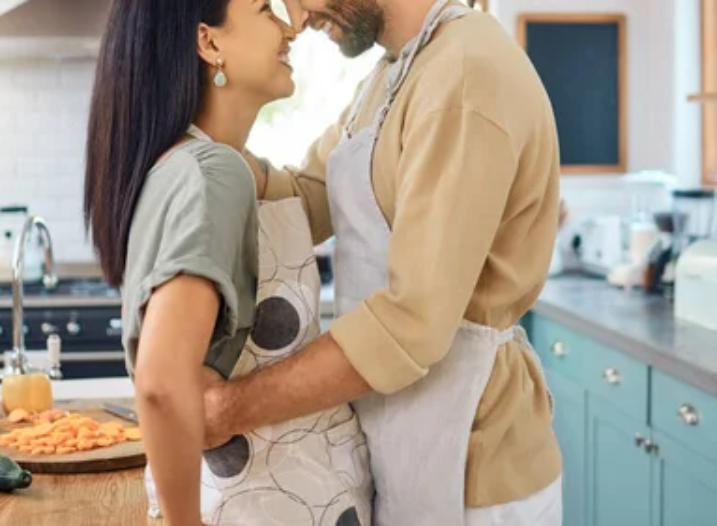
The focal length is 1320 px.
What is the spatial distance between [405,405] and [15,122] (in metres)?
3.60

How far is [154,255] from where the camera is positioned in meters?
1.67

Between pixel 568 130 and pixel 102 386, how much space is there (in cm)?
287

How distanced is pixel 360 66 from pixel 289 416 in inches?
148

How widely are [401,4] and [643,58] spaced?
3.58 m

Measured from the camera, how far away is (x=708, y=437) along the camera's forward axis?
10.6 feet

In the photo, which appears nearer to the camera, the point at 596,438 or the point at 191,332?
the point at 191,332

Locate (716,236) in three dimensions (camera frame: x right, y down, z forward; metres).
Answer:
(1.22, -0.09, 4.60)

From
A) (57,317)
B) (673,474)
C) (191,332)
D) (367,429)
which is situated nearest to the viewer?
(191,332)

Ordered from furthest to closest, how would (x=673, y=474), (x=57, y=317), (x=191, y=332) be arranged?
(x=57, y=317)
(x=673, y=474)
(x=191, y=332)

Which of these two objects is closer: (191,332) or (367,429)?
(191,332)

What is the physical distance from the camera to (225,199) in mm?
1672

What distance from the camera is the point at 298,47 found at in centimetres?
532

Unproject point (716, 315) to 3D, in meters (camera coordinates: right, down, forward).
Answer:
(1.00, 0.15, 3.78)

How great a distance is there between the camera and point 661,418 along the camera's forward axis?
11.5 feet

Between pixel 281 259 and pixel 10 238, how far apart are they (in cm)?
335

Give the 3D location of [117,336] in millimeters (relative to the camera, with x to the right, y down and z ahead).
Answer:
(-840, 255, 4555)

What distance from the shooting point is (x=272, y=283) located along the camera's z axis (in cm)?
183

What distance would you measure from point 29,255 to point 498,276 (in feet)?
11.0

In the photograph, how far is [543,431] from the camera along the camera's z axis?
1.99 metres

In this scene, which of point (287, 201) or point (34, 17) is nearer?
point (287, 201)

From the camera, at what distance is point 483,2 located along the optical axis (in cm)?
544

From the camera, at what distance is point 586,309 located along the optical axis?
4179mm
